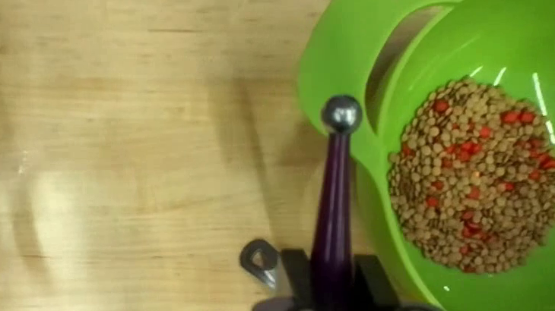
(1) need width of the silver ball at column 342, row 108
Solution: approximately 1.1 centimetres
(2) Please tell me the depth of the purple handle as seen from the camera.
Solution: approximately 16.0 centimetres
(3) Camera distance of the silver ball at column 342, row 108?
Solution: approximately 16.0 centimetres
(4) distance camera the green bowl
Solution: approximately 29.3 centimetres
